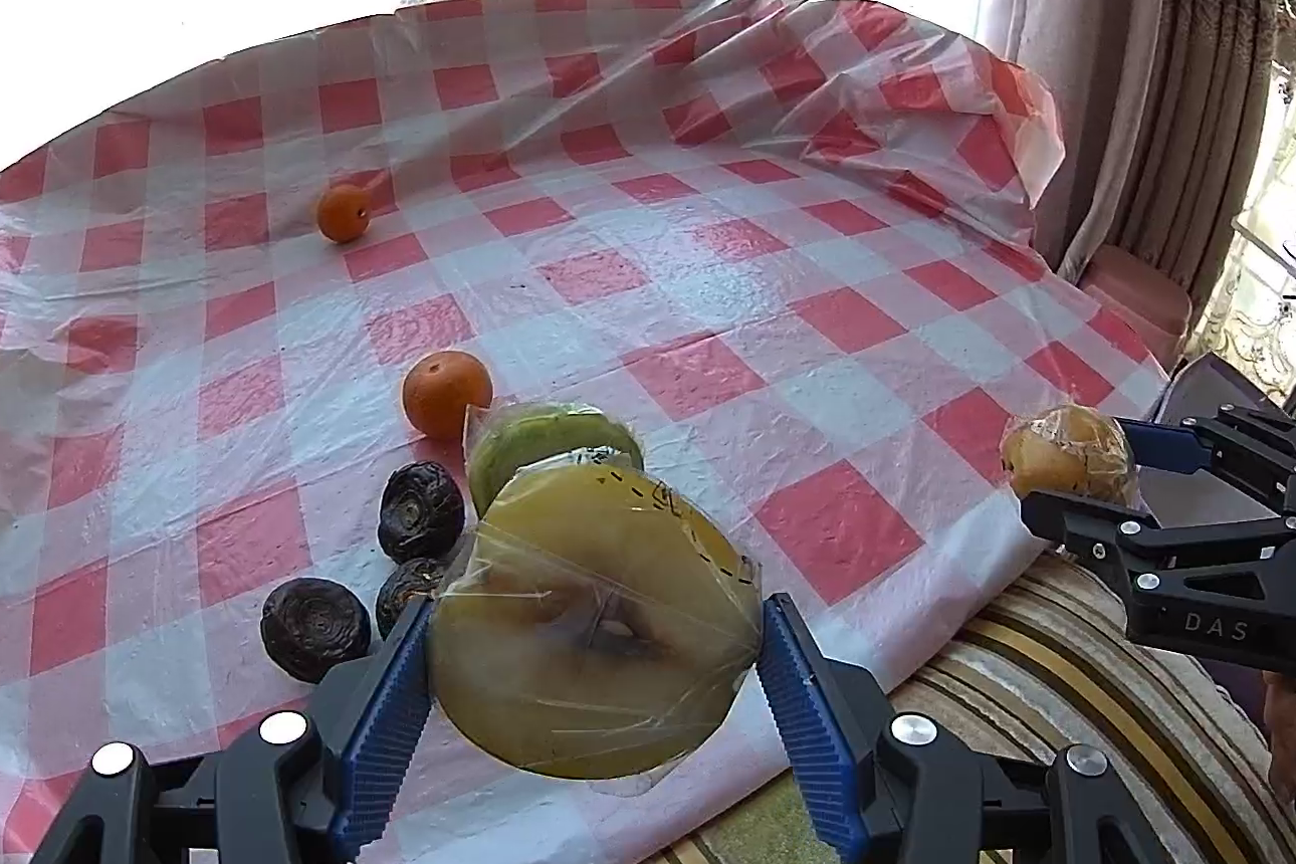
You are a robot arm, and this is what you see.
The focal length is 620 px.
To touch the green fruit at pixel (529,433), would the camera have to travel farther than the plastic-wrapped yellow-brown half fruit at pixel (591,641) is from it?
yes

Panning which way, right or left, would be a mistake if you want the smaller orange at pixel (346,206) centred in the shot?
right

Does nudging the plastic-wrapped yellow-brown half fruit at pixel (591,641) on its left side, as the camera sees it, move it farther or closer, relative to the smaller orange at pixel (346,206)?
farther

If the camera faces along -z, as in OpenGL, which would have the larger z coordinate, the green fruit at pixel (529,433) or the plastic-wrapped yellow-brown half fruit at pixel (591,641)?
the plastic-wrapped yellow-brown half fruit

